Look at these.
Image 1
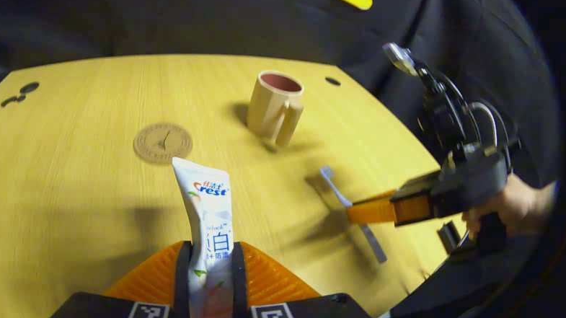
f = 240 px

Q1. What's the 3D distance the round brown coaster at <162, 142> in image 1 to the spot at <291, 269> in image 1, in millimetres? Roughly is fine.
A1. 266 millimeters.

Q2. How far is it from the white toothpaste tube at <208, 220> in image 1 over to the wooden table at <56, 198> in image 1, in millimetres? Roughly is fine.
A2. 228 millimeters.

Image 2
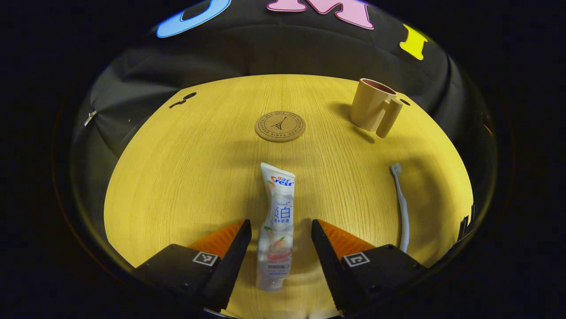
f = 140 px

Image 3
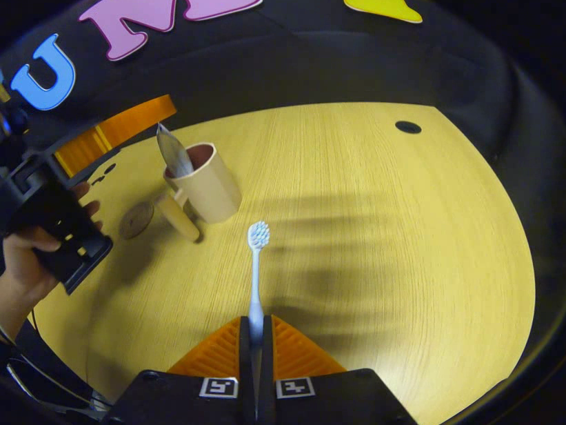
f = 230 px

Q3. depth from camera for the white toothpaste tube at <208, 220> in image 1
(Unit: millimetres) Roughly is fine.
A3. 126 millimeters.

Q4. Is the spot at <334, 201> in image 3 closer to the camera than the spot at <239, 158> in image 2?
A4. No.

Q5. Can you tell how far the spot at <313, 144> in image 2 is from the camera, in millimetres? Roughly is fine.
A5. 220 millimeters.

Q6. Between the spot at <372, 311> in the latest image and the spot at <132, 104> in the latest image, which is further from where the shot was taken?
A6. The spot at <132, 104> in the latest image.

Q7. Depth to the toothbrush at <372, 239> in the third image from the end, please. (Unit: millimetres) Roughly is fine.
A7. 304 millimeters.

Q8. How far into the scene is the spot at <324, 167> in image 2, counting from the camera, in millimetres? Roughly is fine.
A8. 190 millimeters.

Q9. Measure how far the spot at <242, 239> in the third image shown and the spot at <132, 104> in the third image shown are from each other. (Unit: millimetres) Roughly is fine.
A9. 539 millimeters.

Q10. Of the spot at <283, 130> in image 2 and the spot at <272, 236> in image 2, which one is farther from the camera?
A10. The spot at <283, 130> in image 2.

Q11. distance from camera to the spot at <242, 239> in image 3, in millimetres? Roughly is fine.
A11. 280 millimeters.

